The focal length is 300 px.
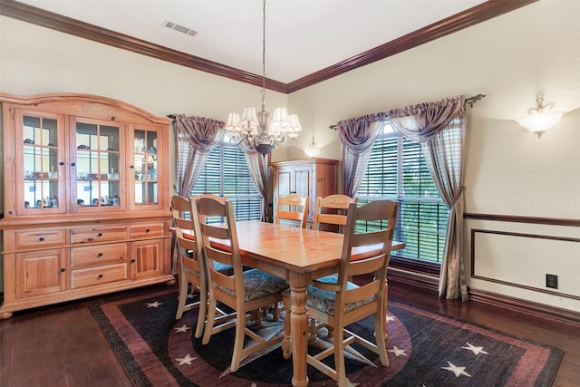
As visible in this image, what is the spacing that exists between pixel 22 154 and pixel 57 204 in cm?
53

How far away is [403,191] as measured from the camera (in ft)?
12.2

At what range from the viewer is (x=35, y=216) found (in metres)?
2.80

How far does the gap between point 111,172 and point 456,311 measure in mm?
3808

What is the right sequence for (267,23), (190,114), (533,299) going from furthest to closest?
(190,114) → (267,23) → (533,299)

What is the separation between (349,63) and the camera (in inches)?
165

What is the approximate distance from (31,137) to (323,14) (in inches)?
122

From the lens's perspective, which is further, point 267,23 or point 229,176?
point 229,176

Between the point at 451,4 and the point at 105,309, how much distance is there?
174 inches

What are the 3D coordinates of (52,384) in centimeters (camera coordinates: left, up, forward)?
(139, -112, 175)

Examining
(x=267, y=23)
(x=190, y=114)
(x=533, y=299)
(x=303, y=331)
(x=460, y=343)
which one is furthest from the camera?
(x=190, y=114)

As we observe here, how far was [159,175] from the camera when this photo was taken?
355 centimetres

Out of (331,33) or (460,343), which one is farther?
(331,33)

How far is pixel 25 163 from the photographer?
281cm

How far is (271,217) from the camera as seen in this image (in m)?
5.00

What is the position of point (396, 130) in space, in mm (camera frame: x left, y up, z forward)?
(-1316, 784, 3703)

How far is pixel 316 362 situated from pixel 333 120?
11.4 feet

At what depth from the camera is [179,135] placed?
4.02 meters

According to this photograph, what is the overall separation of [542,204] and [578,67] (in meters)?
1.18

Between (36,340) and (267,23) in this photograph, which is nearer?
(36,340)

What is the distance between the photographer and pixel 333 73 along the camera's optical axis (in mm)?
4465

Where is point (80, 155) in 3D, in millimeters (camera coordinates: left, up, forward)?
(2170, 394, 3100)

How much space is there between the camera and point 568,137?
2.56m
